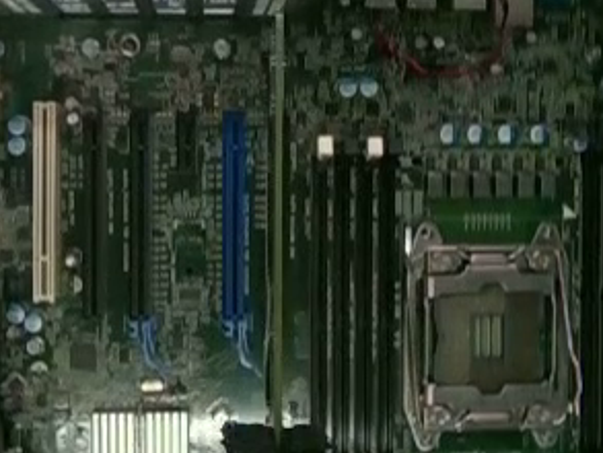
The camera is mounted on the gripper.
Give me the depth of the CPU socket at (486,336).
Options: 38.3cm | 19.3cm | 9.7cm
38.3cm
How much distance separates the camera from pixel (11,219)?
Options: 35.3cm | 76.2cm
35.3cm
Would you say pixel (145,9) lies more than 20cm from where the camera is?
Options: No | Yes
Yes
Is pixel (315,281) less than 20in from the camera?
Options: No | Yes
Yes
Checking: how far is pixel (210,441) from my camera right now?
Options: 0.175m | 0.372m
0.372m
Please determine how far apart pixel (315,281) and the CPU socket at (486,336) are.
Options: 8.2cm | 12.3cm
8.2cm
